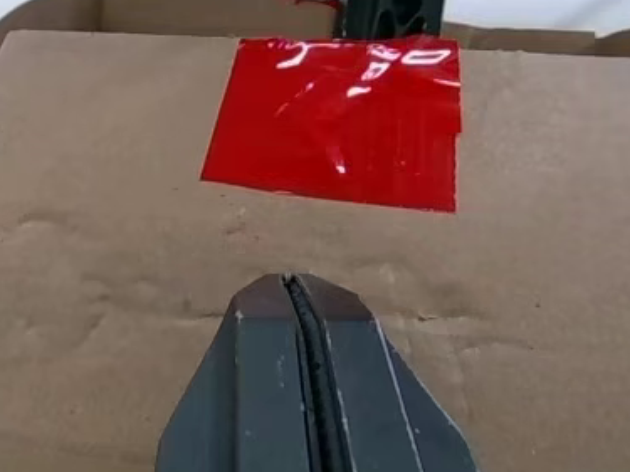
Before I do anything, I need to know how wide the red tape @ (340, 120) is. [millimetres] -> Approximately 43 mm.
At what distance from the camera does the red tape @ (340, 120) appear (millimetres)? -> The depth is 118 mm.
